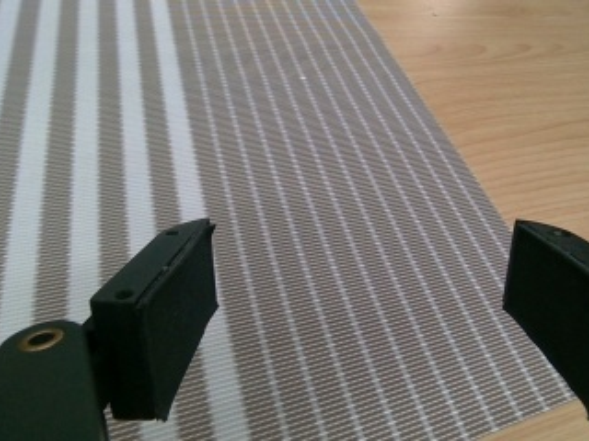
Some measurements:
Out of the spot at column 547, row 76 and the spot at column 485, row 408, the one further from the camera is the spot at column 547, row 76.
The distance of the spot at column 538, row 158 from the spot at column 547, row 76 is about 11.0 cm.
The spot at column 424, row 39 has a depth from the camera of 31.2 cm.
